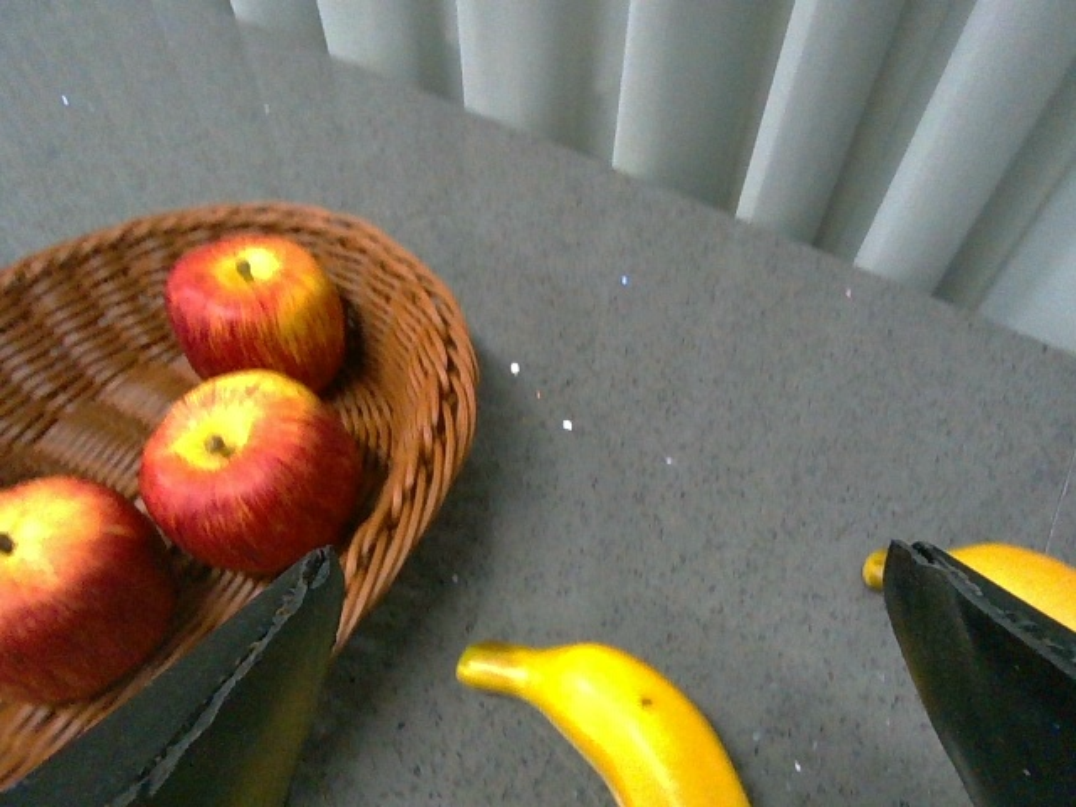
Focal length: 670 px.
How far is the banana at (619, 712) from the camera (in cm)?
20.9
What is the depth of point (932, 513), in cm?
29.7
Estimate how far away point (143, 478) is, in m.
0.223
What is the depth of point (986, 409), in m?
0.337
